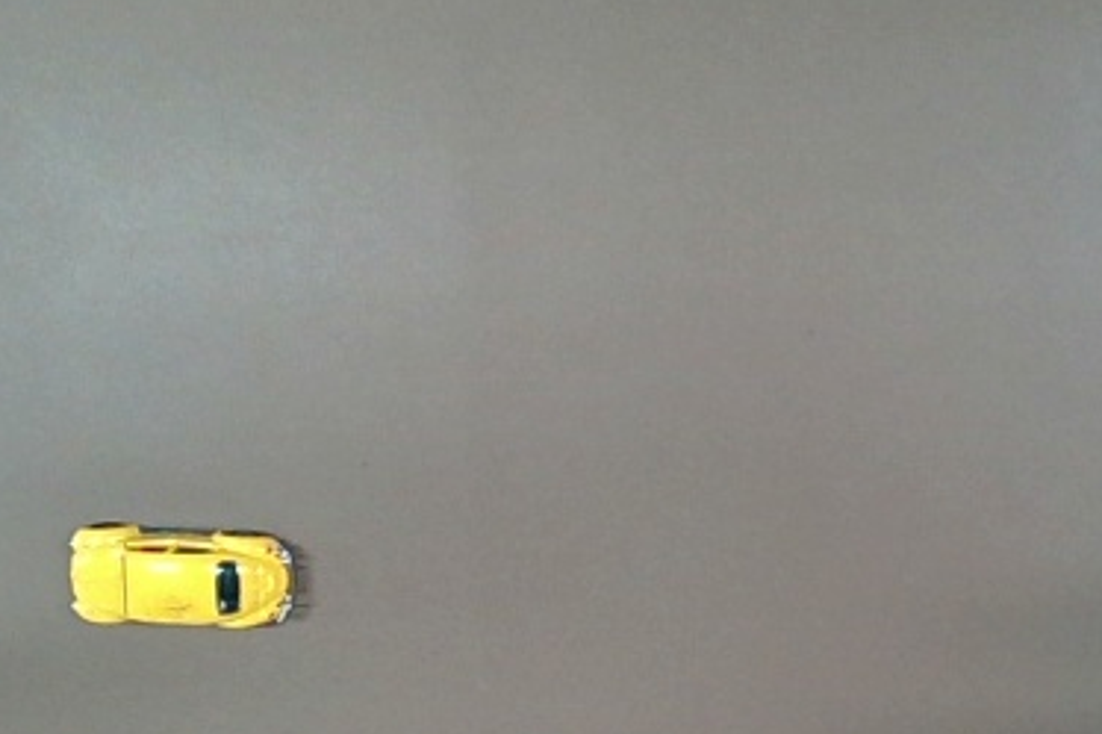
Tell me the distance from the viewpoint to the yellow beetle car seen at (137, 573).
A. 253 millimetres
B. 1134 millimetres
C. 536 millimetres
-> C
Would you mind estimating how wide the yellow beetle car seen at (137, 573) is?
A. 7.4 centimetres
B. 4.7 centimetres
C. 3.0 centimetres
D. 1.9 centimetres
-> B
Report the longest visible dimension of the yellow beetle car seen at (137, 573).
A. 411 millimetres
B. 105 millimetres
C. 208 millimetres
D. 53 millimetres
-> B
